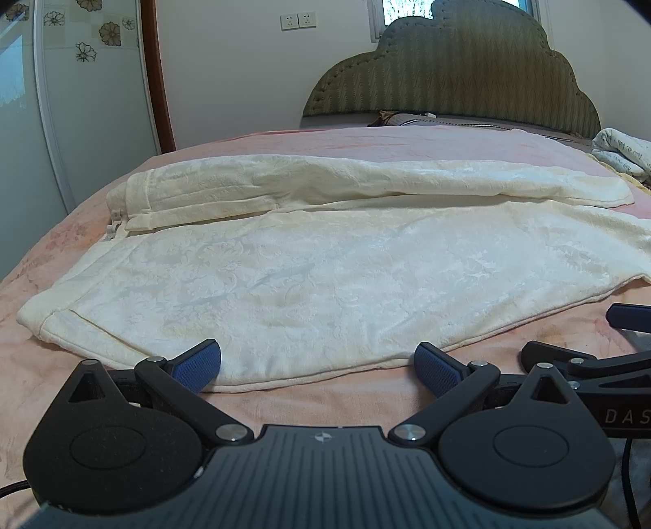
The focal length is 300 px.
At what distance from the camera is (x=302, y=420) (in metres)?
0.12

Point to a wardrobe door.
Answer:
(81, 101)

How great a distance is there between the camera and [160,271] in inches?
8.66

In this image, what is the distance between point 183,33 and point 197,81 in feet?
1.02

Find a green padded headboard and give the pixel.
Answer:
(455, 77)

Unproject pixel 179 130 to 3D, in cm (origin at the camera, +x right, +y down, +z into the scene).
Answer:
(-78.1, -77.8, 137.0)

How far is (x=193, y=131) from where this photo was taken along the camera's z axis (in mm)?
1386

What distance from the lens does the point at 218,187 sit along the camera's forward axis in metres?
0.28

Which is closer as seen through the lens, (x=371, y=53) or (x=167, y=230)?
(x=167, y=230)

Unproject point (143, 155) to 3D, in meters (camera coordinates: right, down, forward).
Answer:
(-0.877, -0.581, 1.205)

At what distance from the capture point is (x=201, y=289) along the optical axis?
195 mm

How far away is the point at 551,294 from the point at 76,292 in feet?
1.15

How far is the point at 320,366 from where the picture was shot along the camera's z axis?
0.14m

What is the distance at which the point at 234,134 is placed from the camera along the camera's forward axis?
1.42 metres

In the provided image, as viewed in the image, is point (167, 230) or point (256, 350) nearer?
point (256, 350)

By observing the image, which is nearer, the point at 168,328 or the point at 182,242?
the point at 168,328

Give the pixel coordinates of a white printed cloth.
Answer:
[622, 154]

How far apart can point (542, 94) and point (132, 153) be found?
2274mm

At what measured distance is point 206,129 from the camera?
1386mm
